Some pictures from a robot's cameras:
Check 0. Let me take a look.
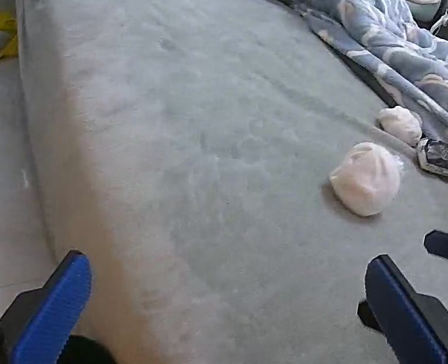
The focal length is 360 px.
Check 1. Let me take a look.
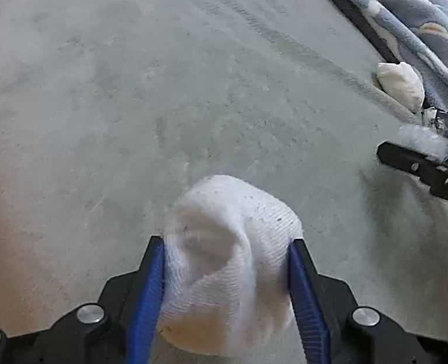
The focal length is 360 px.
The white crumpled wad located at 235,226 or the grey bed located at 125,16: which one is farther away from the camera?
The grey bed

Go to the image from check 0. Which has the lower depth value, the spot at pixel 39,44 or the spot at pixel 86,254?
The spot at pixel 86,254

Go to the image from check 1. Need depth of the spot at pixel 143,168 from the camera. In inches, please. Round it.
8 inches

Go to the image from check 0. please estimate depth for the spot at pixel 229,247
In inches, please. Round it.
11 inches

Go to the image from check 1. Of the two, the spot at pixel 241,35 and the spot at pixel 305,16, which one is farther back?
The spot at pixel 305,16

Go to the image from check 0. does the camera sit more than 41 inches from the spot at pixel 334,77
No

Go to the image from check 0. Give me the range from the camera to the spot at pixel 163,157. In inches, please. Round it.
13 inches

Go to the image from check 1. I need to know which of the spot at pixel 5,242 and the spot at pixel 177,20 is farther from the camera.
The spot at pixel 177,20

